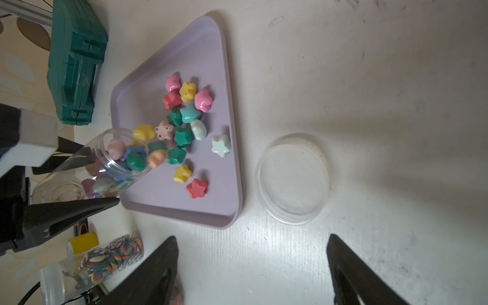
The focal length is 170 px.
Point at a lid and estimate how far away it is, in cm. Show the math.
Pixel: (292, 175)
Endpoints: (256, 188), (327, 173)
Apparent size = sqrt((327 - 256)^2 + (188 - 173)^2) = 73 px
Real size: about 6.9 cm
Depth = focal length * real size / apparent size = 170 * 6.9 / 73 = 16.1 cm
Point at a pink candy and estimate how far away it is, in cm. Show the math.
Pixel: (204, 100)
Endpoints: (199, 109), (207, 90)
Apparent size = sqrt((207 - 199)^2 + (109 - 90)^2) = 21 px
Real size: about 2.3 cm
Depth = focal length * real size / apparent size = 170 * 2.3 / 21 = 18.6 cm
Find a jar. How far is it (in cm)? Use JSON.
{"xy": [90, 176], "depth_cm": 20.8}
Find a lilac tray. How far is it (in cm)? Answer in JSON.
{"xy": [192, 56], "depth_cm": 21.5}
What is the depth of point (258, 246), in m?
0.181
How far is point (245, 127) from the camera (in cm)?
18.0
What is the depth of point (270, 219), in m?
0.171
